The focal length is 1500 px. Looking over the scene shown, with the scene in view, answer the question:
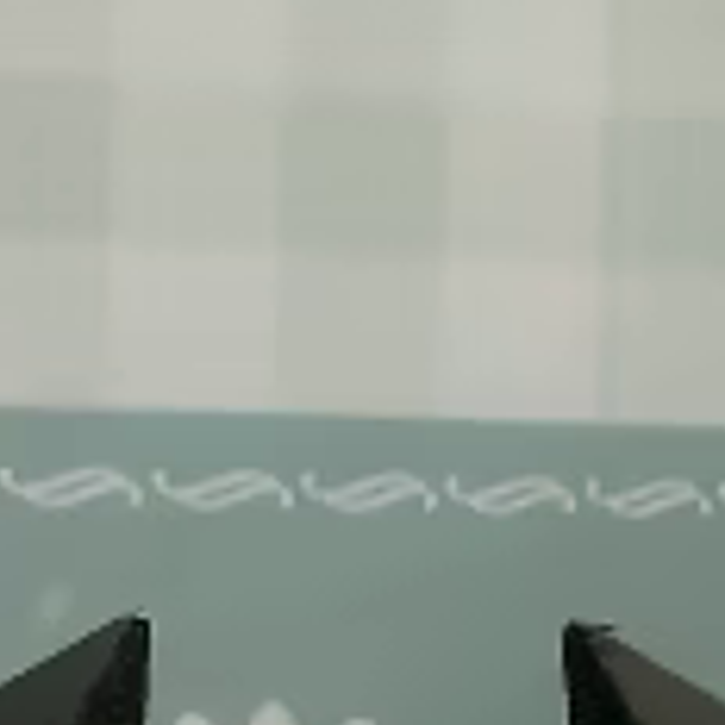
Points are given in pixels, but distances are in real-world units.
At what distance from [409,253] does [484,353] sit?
30mm

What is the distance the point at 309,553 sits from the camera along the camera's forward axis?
1.173ft

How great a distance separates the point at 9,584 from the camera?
0.34m

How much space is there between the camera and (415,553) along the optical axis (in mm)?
362

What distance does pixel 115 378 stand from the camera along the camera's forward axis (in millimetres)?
351

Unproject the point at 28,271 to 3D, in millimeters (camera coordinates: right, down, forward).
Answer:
(-77, -21, 348)

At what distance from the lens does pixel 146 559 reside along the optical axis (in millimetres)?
351

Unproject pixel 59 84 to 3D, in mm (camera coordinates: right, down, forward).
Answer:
(-70, -64, 351)

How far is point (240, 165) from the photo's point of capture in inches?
14.06

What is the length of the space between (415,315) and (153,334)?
6.3 cm

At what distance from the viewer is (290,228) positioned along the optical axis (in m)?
0.36

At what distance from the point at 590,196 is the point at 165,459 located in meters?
0.12

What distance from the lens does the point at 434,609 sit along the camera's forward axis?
1.190 feet

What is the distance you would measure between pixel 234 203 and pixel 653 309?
0.350ft

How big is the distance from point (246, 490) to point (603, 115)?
0.417ft

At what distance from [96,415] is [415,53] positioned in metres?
0.12

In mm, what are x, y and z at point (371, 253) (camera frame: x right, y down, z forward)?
(2, -26, 362)

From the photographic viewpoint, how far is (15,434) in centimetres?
34.6
